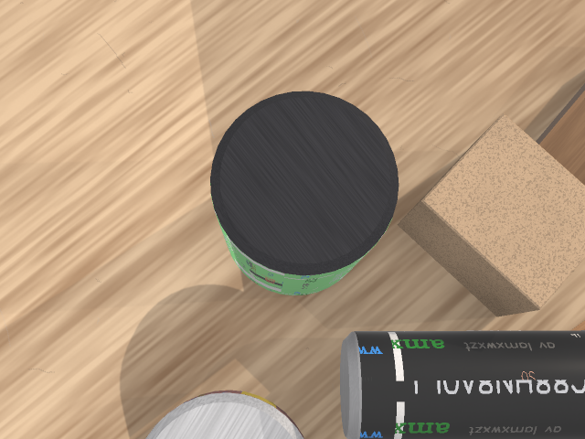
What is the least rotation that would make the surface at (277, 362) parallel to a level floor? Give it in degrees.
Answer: 0 deg.
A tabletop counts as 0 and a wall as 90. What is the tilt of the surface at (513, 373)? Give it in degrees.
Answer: 15 deg.
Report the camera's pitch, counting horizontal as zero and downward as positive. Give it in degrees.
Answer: 80 deg.
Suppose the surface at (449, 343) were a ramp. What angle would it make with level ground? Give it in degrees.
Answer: 51 deg.
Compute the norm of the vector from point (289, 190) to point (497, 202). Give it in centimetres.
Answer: 10 cm.
